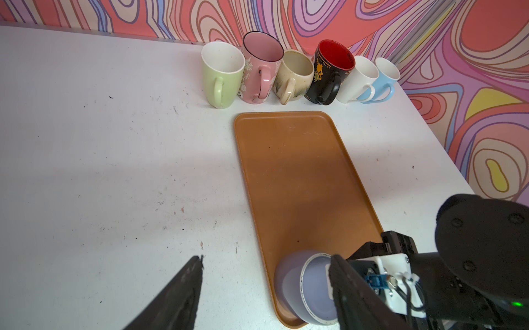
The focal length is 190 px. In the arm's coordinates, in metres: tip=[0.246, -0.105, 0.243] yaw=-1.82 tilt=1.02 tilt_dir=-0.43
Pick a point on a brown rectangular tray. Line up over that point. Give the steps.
Brown rectangular tray: at (313, 211)
Where the gripper would land: (221, 275)
Gap right in the image ≈ 0.169 m
Gap up in the image ≈ 0.105 m
Image right, in the arm's axes = (cos(yaw), sin(yaw)) = (cos(-1.82), sin(-1.82)) = (-0.247, -0.969)
Image up, in the arm's axes = (-sin(yaw), cos(yaw)) = (0.969, -0.247)
Move = gap right × image right + gap up × image up = 0.169 × (-0.247, -0.969) + 0.105 × (0.969, -0.247) = (0.060, -0.190) m
Target = tip + move = (0.246, -0.105) + (0.060, -0.190) = (0.306, -0.295) m
Length of the move = √(0.060² + (-0.190)²) = 0.199 m
Already lined up (within 0.02 m)? 0.199 ≥ 0.02, so no
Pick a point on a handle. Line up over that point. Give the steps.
Handle: at (287, 94)
Where the gripper would land: (221, 275)
Gap right in the image ≈ 0.099 m
Gap up in the image ≈ 0.324 m
Image right, in the arm's axes = (cos(yaw), sin(yaw)) = (cos(-1.82), sin(-1.82)) = (-0.247, -0.969)
Image up, in the arm's axes = (-sin(yaw), cos(yaw)) = (0.969, -0.247)
Move = gap right × image right + gap up × image up = 0.099 × (-0.247, -0.969) + 0.324 × (0.969, -0.247) = (0.290, -0.176) m
Target = tip + move = (0.246, -0.105) + (0.290, -0.176) = (0.536, -0.281) m
Length of the move = √(0.290² + (-0.176)²) = 0.339 m
Already lined up (within 0.02 m)? 0.339 ≥ 0.02, so no
